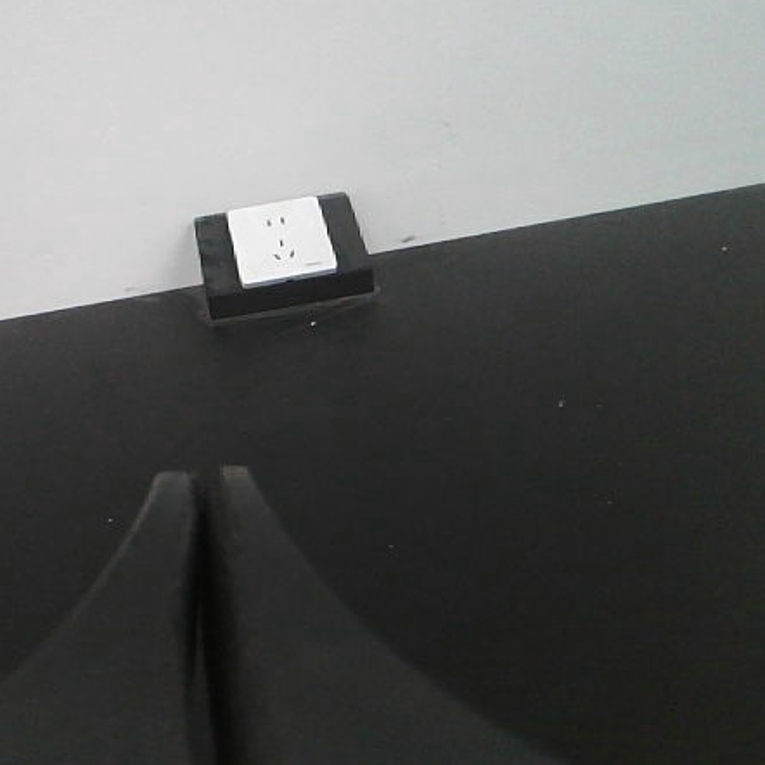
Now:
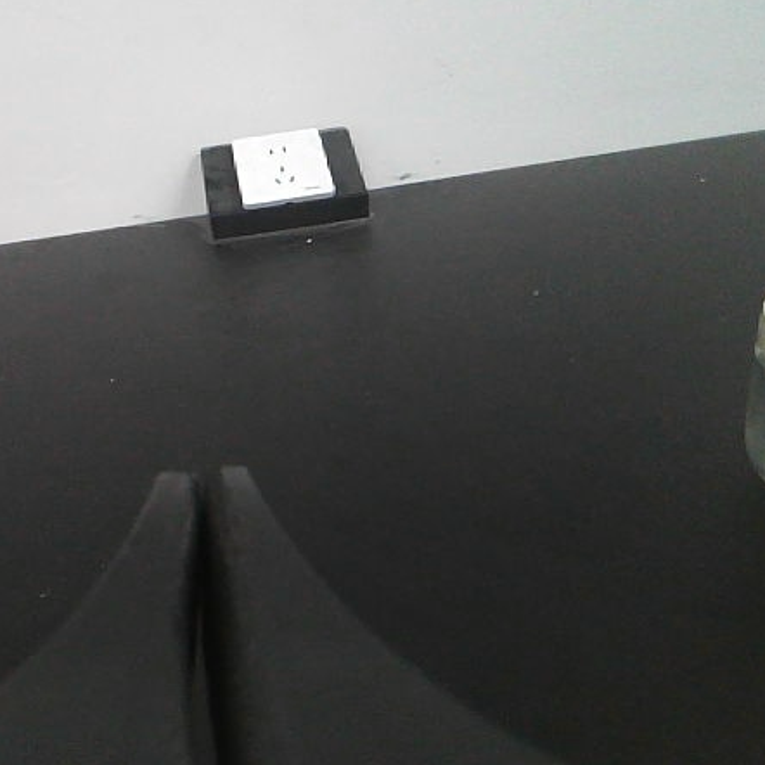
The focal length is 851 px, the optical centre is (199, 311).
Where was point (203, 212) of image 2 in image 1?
[199, 283]
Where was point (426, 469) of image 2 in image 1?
[460, 656]
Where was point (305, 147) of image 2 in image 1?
[304, 218]
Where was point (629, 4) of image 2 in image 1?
[641, 54]
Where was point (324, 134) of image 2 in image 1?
[323, 201]
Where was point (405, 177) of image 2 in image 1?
[409, 240]
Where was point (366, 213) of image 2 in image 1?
[371, 288]
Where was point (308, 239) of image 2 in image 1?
[312, 321]
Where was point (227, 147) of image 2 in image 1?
[222, 217]
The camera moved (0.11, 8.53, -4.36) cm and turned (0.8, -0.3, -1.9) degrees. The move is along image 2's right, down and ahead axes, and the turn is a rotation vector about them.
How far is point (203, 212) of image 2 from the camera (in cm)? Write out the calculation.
In image 1: (199, 283)
Lens distortion: small
With the camera's turn undone = (199, 283) rotated by (-0.8, 0.3, 1.9) degrees = (204, 295)
Parallax in y = 295 - 212 = 83 px
Pixels from centre = 295 - 311 = -16 px
Depth = (focal length * move down - pixels from centre * move ahead) / parallax = (851 * 8.53 - (-16) * (-4.36)) / 83 = (7259.03 - 69.76) / 83 = 7189.27 / 83 = 86.6 cm
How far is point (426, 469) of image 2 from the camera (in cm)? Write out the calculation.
In image 1: (460, 656)
Lens distortion: small
With the camera's turn undone = (460, 656) rotated by (-0.8, 0.3, 1.9) degrees = (455, 679)
Parallax in y = 679 - 469 = 210 px
Pixels from centre = 679 - 311 = 368 px
Depth = (focal length * move down - pixels from centre * move ahead) / parallax = (851 * 8.53 - 368 * (-4.36)) / 210 = (7259.03 - (-1604.48)) / 210 = 8863.51 / 210 = 42.2 cm
